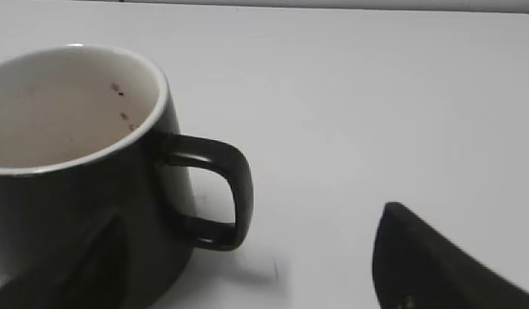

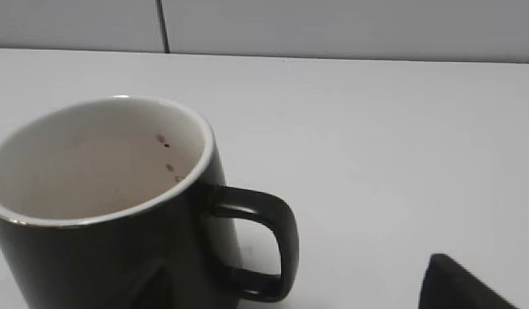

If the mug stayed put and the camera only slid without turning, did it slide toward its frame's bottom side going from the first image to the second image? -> No.
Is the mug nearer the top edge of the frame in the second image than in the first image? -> No.
